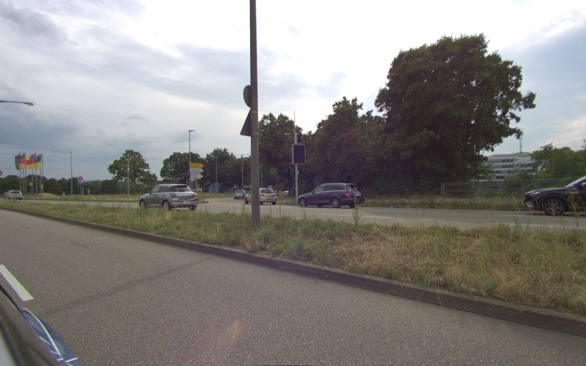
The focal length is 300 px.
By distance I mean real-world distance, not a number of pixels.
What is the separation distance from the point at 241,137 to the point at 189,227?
12.2ft

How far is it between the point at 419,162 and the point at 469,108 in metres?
4.62

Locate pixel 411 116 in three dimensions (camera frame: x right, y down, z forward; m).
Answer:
(8.86, -4.54, 21.92)

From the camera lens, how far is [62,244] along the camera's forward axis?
8.93 metres

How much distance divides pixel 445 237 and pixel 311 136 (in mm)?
40333

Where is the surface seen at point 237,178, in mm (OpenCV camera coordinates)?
(-11188, -738, 66557)

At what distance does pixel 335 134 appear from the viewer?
100ft

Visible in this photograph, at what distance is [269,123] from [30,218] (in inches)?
1194

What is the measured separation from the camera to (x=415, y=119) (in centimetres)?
2330

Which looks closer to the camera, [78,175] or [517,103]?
[517,103]

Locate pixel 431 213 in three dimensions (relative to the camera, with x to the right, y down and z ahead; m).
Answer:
(6.60, 1.40, 14.02)

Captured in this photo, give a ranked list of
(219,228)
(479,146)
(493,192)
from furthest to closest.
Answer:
(479,146) → (493,192) → (219,228)

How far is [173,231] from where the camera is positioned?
8984 mm

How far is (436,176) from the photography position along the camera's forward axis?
74.5ft

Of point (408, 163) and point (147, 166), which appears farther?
point (147, 166)

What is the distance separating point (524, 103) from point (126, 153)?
72523mm

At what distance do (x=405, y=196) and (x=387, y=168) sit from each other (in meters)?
3.07

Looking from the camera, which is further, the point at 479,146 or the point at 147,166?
the point at 147,166

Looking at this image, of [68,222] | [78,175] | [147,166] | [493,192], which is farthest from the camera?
[147,166]

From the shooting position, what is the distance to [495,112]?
20368 millimetres

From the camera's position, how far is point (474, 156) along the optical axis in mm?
22781

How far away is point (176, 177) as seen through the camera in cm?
7539

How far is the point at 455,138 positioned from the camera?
20.8m
